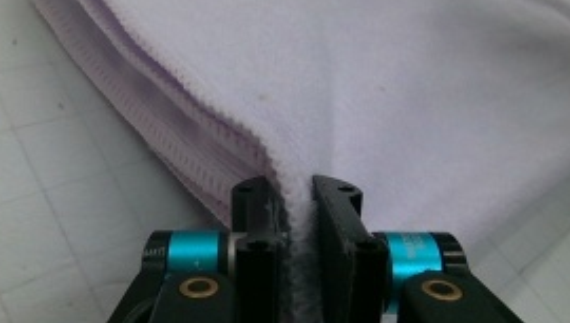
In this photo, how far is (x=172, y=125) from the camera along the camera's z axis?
11.9cm

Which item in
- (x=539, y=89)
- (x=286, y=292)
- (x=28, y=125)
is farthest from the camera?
(x=539, y=89)

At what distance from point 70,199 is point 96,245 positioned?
1.6 cm

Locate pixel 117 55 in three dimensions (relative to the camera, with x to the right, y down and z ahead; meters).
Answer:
(-0.048, -0.030, 0.130)

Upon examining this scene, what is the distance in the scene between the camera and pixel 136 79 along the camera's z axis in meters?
0.13

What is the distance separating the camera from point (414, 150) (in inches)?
7.04

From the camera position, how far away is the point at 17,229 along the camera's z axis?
113 millimetres

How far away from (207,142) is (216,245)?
40 mm

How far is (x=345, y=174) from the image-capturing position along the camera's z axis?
0.15 meters

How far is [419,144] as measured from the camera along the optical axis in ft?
0.60

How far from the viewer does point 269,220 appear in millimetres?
84

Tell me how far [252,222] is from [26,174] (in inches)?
3.10

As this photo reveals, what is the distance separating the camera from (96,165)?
0.440 ft

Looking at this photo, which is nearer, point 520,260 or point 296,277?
point 296,277

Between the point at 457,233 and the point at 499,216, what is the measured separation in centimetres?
2.7

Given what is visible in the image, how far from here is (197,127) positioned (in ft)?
0.38

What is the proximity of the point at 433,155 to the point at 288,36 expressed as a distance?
2.84 inches

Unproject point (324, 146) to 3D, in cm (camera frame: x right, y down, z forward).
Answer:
(1.2, -0.5, 15.0)

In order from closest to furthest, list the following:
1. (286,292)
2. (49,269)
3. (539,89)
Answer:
1. (286,292)
2. (49,269)
3. (539,89)

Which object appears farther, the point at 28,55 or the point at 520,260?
the point at 520,260

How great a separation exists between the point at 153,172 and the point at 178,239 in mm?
65

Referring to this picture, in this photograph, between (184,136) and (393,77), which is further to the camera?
(393,77)

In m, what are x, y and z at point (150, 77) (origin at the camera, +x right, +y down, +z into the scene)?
(-0.033, -0.021, 0.112)
